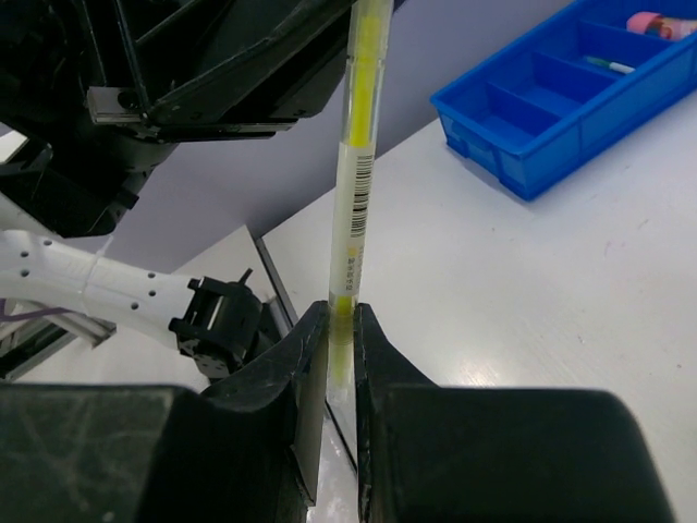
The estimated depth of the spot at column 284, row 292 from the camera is 60.4 centimeters.
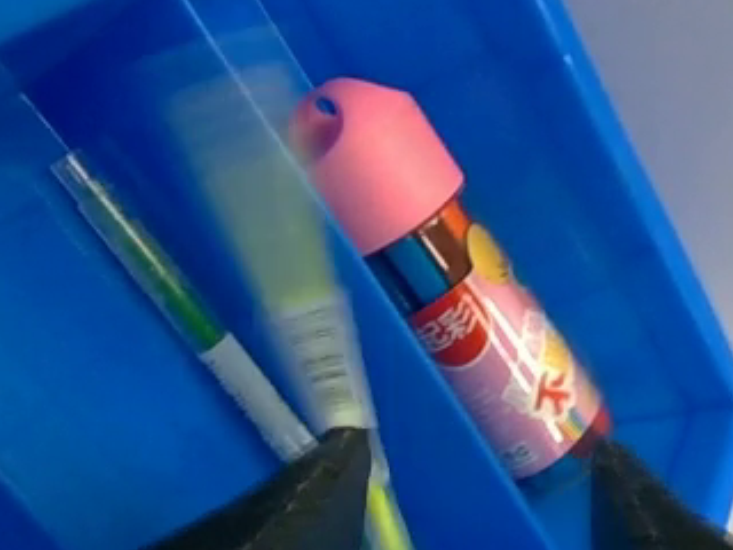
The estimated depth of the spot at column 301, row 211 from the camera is 19.6 centimeters.
